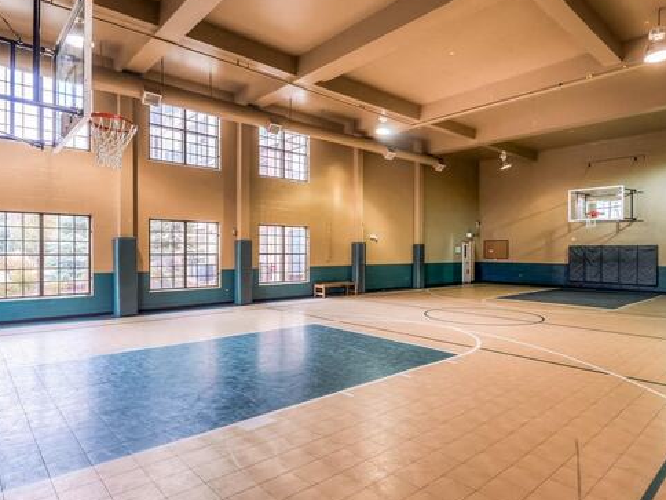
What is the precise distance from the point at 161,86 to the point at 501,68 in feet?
24.9

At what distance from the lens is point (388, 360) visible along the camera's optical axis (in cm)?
633

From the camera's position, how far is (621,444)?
354 cm

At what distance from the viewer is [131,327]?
30.0 feet

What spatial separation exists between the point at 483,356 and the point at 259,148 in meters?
9.27

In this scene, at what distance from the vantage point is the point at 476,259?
2032 cm

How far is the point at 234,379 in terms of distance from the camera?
18.1 ft

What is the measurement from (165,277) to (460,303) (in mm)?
8354

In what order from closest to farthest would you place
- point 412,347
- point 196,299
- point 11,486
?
point 11,486 → point 412,347 → point 196,299

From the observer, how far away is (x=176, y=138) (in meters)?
11.5

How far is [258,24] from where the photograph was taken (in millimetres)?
7936

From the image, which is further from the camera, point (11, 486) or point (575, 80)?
point (575, 80)

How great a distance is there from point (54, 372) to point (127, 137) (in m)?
4.93

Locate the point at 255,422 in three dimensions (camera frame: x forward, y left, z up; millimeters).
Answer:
(4155, 740, -1654)

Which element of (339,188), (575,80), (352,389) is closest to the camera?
(352,389)

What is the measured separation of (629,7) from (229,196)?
394 inches

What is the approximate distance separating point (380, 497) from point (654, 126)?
16.6 m

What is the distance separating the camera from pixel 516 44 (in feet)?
27.8

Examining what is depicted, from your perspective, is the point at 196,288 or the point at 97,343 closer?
the point at 97,343

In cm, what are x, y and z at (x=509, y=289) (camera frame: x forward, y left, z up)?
(1689, -716, -161)

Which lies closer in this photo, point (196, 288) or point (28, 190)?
point (28, 190)

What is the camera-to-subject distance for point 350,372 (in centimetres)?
574

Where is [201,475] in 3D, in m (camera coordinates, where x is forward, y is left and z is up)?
(3.18, 0.95, -1.65)
